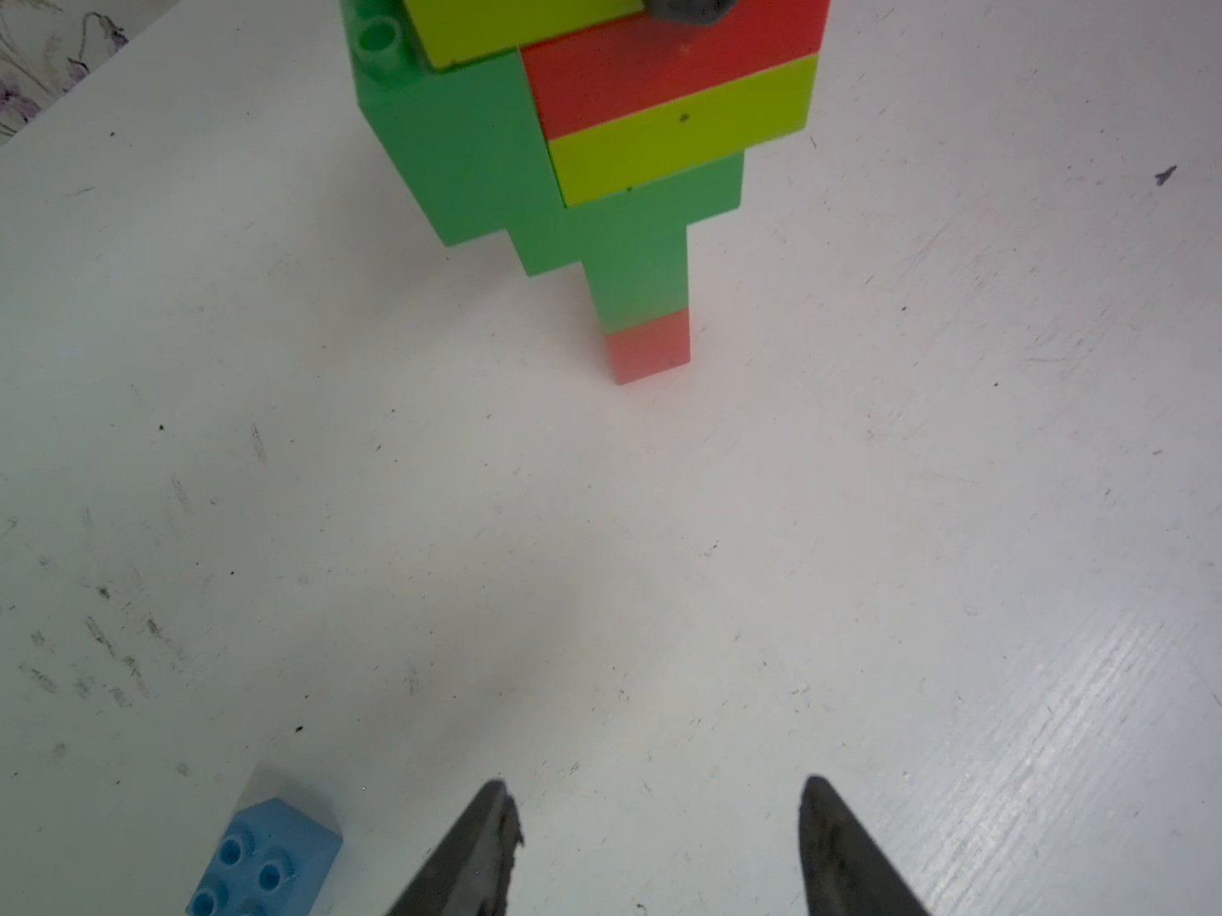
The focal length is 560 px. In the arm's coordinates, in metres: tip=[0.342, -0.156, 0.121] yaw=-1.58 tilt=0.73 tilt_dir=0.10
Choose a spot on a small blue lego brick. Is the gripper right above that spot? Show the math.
Small blue lego brick: pixel (265, 877)
Going straight down, the gripper lands at: (688, 722)
Error right in the picture ≈ -0.138 m
Error up in the picture ≈ -0.043 m
Picture right, in the arm's axes = (cos(yaw), sin(yaw)) = (cos(-1.58), sin(-1.58)) = (-0.009, -1.000)
Picture up, in the arm's axes = (-sin(yaw), cos(yaw)) = (1.000, -0.009)
Move = error right × picture right + error up × picture up = -0.138 × (-0.009, -1.000) + (-0.043) × (1.000, -0.009) = (-0.042, 0.138) m
New position = tip + move = (0.342, -0.156) + (-0.042, 0.138) = (0.300, -0.018) m
Length of the move = √((-0.042)² + 0.138²) = 0.144 m
Lined up (within 0.02 m)? 0.144 ≥ 0.02, so no
